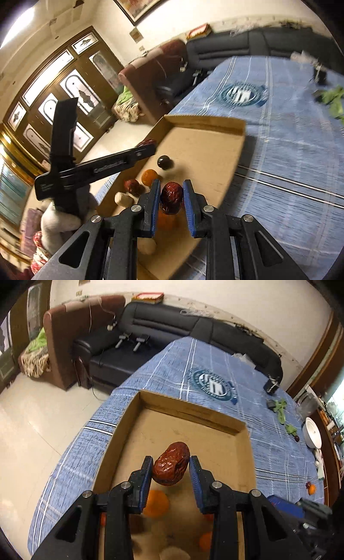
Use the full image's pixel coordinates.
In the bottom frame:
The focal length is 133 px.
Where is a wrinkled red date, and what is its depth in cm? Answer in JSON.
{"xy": [171, 464], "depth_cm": 10.2}
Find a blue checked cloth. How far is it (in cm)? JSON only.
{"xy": [215, 365], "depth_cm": 40.8}
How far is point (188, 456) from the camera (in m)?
0.117
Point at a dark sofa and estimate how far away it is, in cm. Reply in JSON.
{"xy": [161, 329], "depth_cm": 102.7}
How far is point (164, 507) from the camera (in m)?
0.126
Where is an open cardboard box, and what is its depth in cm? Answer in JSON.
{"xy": [189, 409], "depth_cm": 21.4}
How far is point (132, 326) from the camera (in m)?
1.024
